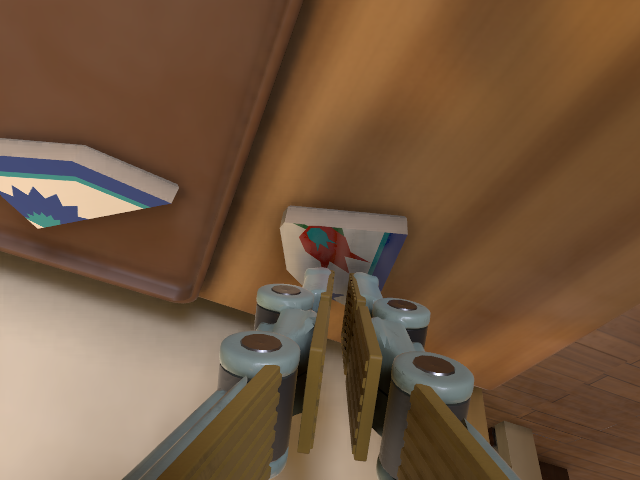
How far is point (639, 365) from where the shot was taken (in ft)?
5.231

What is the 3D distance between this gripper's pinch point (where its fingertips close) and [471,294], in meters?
0.084

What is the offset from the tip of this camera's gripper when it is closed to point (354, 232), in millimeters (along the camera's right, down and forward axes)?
(7, -37, 3)

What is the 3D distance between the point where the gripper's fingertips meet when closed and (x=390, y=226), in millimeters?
46

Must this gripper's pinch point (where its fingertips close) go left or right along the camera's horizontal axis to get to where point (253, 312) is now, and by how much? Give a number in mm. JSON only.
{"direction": "left", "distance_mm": 47}

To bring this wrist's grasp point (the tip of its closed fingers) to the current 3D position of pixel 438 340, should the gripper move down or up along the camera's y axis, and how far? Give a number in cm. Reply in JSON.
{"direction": "down", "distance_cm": 2.5}

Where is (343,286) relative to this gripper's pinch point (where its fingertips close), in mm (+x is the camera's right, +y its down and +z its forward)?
(4, -11, 30)

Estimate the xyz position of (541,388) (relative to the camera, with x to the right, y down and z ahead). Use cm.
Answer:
(84.2, 56.4, 177.3)

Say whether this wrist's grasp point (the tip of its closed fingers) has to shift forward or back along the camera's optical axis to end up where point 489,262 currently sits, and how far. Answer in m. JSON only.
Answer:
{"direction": "forward", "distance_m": 0.025}

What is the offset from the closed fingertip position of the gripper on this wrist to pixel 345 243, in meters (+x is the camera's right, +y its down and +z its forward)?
(0.004, -0.032, 0.008)

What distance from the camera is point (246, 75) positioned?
161mm

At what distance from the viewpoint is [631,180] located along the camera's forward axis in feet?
0.594

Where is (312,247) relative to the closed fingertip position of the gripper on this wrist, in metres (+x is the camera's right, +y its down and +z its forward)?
(-0.011, -0.030, 0.012)

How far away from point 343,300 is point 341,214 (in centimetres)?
5.2

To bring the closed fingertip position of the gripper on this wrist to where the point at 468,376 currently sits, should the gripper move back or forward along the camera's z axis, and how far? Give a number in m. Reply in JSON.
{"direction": "back", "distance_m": 0.079}

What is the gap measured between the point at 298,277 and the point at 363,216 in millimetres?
46

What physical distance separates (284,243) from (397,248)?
1.98 inches

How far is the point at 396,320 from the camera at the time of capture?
0.527 ft

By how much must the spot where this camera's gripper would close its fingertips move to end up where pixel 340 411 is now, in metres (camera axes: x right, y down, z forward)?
(0.005, 0.072, 0.090)

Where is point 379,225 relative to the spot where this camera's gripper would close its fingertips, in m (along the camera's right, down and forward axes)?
(0.018, -0.040, 0.004)
